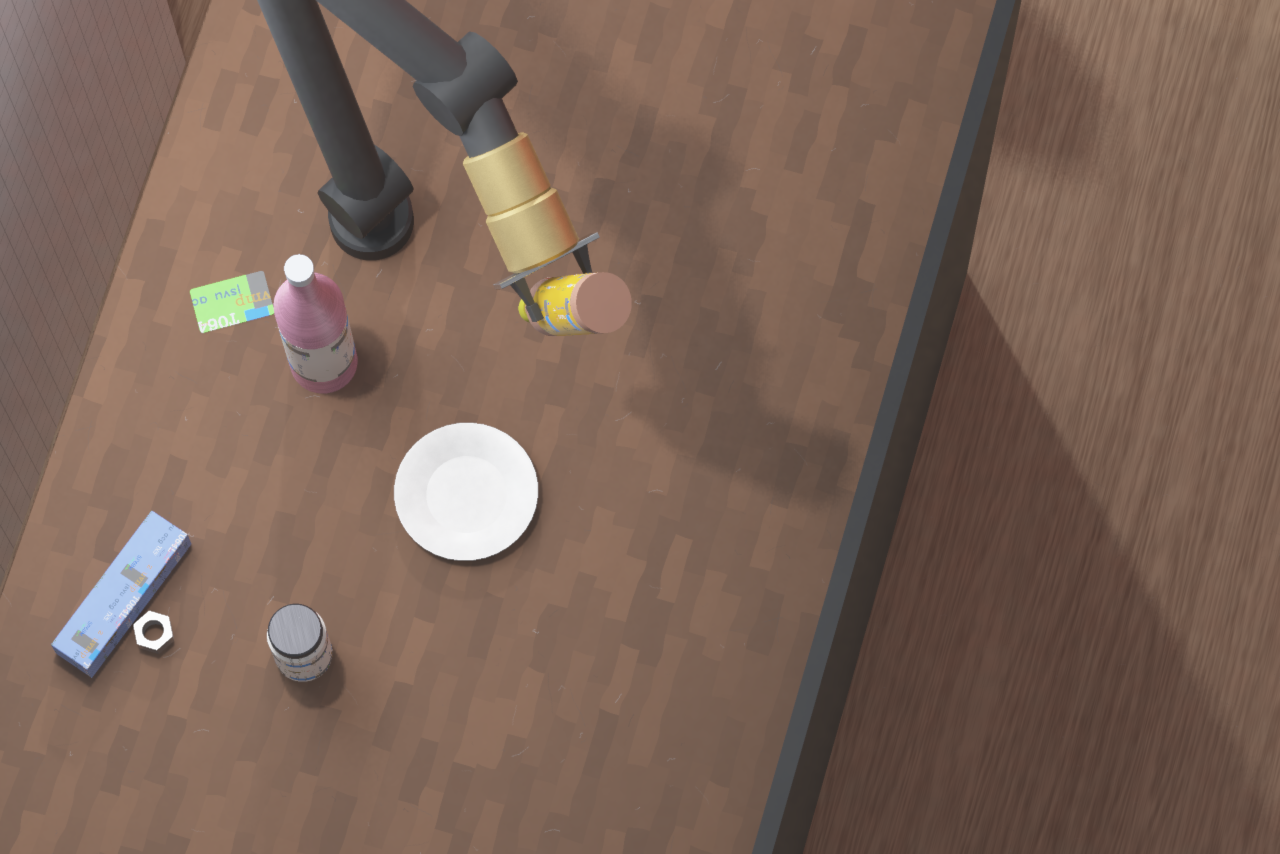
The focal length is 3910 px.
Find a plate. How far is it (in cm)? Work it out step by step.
Pixel: (466, 491)
Edges: (394, 491), (537, 491)
Apparent size = 537 - 394 = 143 px
Physical size: about 15.8 cm
Distance from the camera = focal length * physical size / apparent size = 3910 * 15.8 / 143 = 432.0 cm
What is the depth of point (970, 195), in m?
4.623
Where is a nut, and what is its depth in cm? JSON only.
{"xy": [148, 622], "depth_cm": 428.1}
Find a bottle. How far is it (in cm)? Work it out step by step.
Pixel: (580, 304)
Edges: (572, 275), (578, 334)
Apparent size = sqrt((578 - 572)^2 + (334 - 275)^2) = 59 px
Physical size: about 6.0 cm
Distance from the camera = focal length * physical size / apparent size = 3910 * 6.0 / 59 = 397.6 cm
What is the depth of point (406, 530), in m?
4.308
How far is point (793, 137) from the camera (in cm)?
446.5
